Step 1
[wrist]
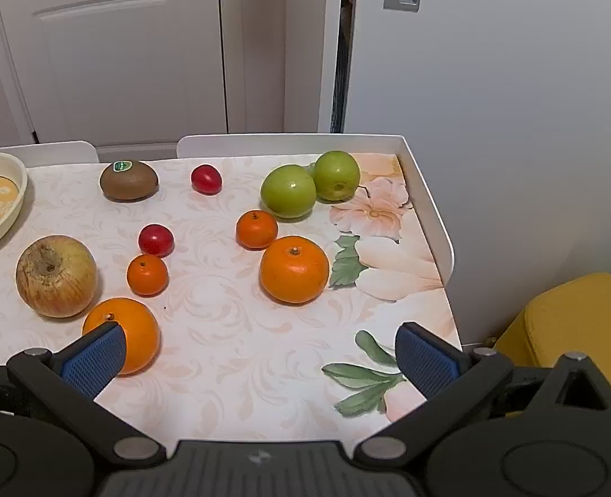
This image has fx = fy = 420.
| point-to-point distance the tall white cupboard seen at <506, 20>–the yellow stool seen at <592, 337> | 64.2 centimetres |
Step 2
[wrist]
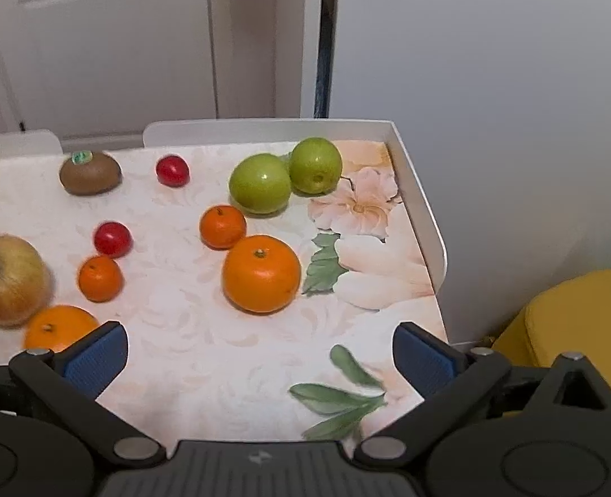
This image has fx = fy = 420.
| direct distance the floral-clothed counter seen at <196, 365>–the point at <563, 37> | 56.9 centimetres |
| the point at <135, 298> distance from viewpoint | 30.5 centimetres |
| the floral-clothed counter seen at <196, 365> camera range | 27.4 centimetres |
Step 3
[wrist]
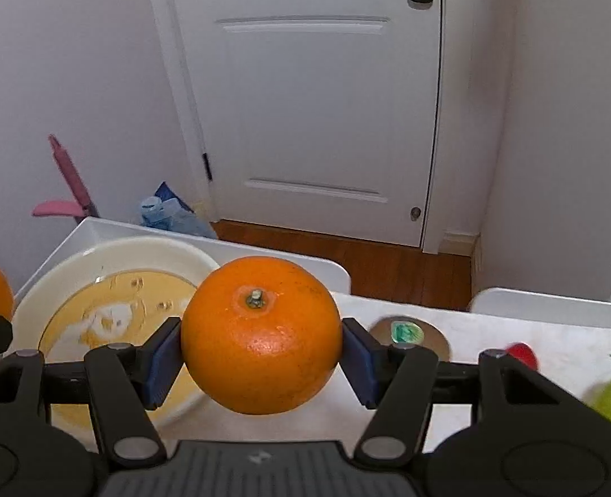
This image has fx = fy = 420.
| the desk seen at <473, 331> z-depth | 30.8 centimetres |
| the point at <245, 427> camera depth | 26.7 centimetres |
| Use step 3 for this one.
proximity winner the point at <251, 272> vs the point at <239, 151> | The point at <251, 272> |
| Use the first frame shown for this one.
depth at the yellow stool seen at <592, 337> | 71.6 centimetres |
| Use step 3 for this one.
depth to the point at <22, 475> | 4.3 centimetres |
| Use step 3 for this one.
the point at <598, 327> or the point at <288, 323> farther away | The point at <598, 327> |
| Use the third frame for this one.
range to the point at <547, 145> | 63.7 centimetres |
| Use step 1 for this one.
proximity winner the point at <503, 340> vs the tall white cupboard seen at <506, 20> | The tall white cupboard seen at <506, 20> |
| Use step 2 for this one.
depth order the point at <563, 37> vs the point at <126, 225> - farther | The point at <563, 37> |
